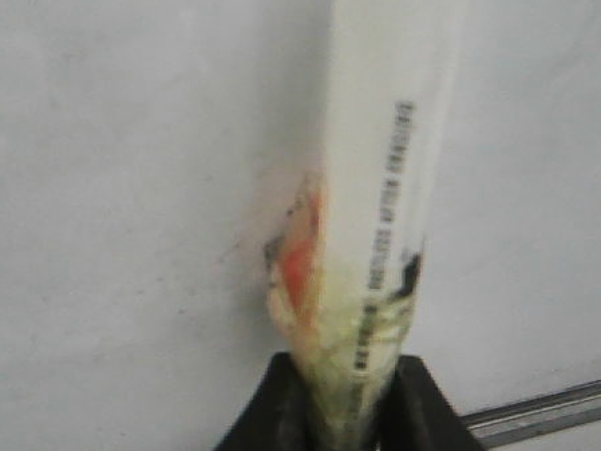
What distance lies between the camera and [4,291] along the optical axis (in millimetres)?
117

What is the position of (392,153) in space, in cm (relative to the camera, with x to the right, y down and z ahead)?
(1.2, -0.9, 8.4)

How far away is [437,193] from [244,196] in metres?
0.037

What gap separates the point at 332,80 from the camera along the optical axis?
0.286 ft

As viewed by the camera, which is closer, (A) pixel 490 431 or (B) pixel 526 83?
(B) pixel 526 83

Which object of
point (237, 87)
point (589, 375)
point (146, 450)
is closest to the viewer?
point (237, 87)

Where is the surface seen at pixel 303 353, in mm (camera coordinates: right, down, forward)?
(0, 21, 110)

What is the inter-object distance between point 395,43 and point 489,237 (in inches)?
2.77

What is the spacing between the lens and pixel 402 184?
8.7cm

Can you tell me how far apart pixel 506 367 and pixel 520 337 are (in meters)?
0.015

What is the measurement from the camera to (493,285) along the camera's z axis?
0.152 m

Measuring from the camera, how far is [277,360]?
107mm

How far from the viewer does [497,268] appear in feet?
0.480

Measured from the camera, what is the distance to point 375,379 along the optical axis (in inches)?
4.24

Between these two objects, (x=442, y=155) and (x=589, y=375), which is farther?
(x=589, y=375)

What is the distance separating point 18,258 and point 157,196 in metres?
0.025

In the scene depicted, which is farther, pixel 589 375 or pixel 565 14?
pixel 589 375

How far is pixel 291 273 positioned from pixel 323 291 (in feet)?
0.035

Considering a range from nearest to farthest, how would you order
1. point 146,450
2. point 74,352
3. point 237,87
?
point 237,87
point 74,352
point 146,450

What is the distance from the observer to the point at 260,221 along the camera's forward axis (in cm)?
11.8

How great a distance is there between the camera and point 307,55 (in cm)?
9.5

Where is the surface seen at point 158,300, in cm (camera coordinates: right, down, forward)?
(-2.7, 1.4, 12.8)
